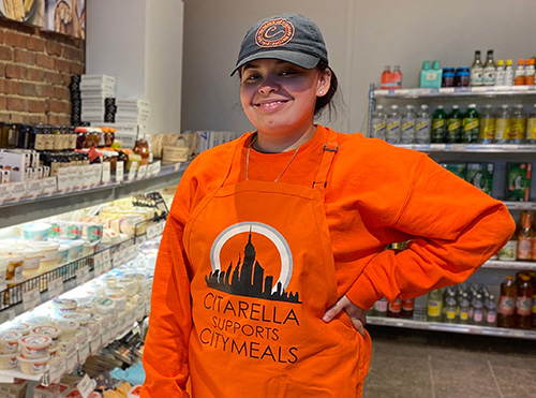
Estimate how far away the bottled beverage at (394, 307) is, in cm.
459.8
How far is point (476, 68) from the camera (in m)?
4.203
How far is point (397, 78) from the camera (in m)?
4.383
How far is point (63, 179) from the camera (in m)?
1.935
